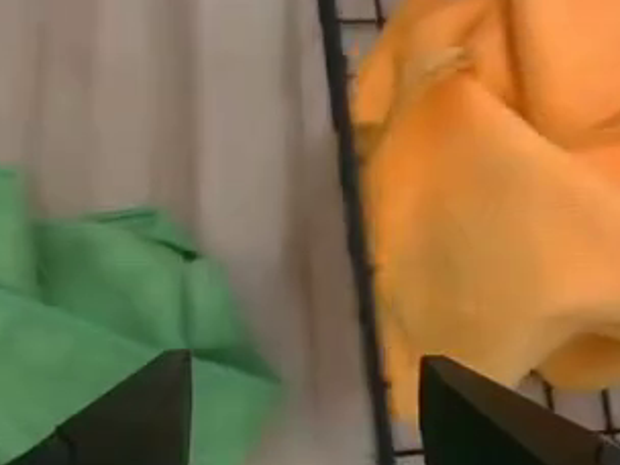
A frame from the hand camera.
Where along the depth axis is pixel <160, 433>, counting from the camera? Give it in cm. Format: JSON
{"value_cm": 7.6}

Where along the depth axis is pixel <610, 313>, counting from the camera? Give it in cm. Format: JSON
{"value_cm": 17.3}

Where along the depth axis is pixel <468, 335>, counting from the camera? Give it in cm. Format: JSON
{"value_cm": 18.7}

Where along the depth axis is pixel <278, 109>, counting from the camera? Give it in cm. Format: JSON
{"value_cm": 30.6}

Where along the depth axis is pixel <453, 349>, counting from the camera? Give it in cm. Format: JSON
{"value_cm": 19.2}

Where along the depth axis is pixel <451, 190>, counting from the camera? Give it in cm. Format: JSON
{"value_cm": 19.3}

